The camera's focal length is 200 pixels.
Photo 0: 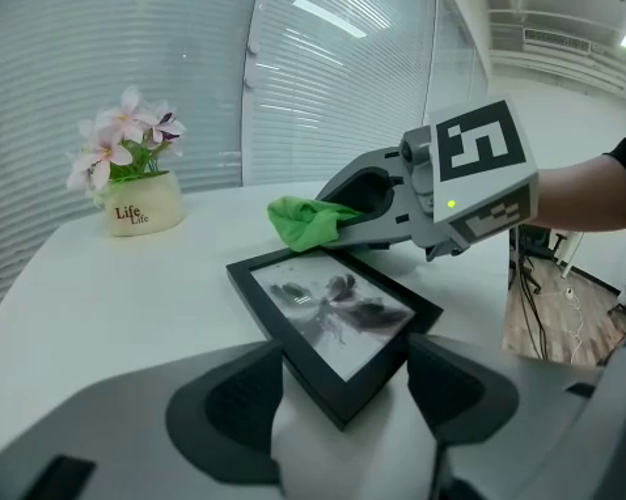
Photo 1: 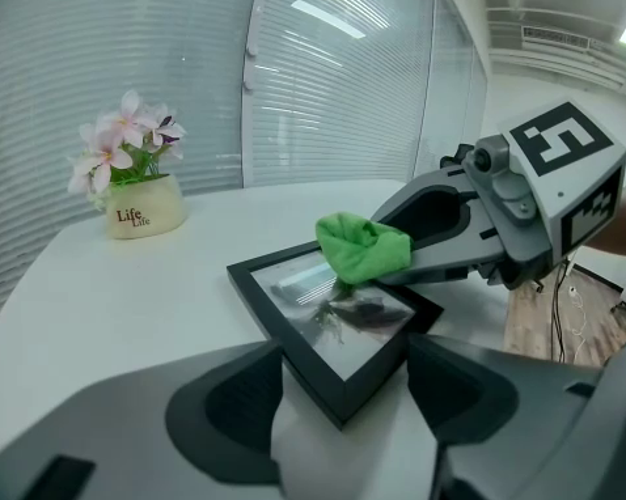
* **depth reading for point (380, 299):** 14.9 centimeters
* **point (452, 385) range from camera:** 4.8 centimeters
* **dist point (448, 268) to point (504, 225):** 4.9 centimeters
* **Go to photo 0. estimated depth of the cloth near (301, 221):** 18.1 centimeters
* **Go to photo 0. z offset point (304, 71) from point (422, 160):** 34.8 centimeters
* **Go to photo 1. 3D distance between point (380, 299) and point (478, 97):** 265.7 centimeters
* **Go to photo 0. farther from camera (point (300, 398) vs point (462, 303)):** point (462, 303)
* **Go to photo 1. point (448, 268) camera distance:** 11.9 centimeters
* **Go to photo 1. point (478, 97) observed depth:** 130.4 centimeters
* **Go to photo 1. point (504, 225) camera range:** 8.9 centimeters
